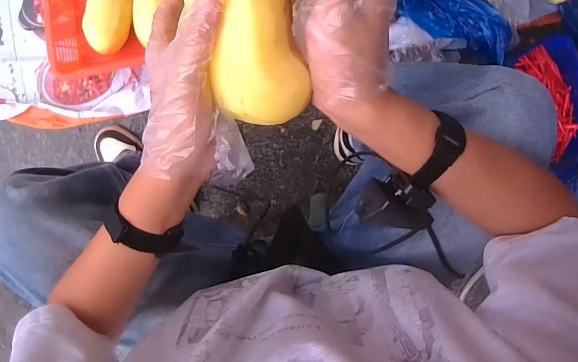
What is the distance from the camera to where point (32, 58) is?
26.99 inches

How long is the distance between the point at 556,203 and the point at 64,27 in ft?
2.84

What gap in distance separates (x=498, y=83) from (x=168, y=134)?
31.5cm

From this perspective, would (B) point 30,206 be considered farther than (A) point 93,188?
No

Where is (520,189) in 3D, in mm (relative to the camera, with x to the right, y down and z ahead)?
(197, 16, 284)

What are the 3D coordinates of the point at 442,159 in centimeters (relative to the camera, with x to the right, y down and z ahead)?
(11.7, -1.3, 27.5)

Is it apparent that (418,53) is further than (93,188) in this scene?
Yes

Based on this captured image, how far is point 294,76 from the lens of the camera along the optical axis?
25.4 centimetres

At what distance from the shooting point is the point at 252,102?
25.7 centimetres

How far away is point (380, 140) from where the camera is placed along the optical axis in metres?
0.27

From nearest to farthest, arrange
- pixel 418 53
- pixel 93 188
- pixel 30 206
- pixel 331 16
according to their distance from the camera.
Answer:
pixel 331 16
pixel 30 206
pixel 93 188
pixel 418 53

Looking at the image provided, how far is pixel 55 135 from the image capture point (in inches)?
29.21

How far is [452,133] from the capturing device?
27.0cm

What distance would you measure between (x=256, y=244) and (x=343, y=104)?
311mm

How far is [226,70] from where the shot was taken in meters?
0.25

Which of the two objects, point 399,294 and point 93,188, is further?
point 93,188

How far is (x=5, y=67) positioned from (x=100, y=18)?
29.9cm

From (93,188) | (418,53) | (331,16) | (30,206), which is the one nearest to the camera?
(331,16)

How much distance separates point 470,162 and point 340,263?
0.25 m

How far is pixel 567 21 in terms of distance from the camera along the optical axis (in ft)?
2.62

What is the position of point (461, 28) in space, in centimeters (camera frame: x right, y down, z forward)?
(40.2, -32.7, 76.1)

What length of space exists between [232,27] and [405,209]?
18.9 centimetres

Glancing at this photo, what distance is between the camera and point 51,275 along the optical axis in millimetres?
332
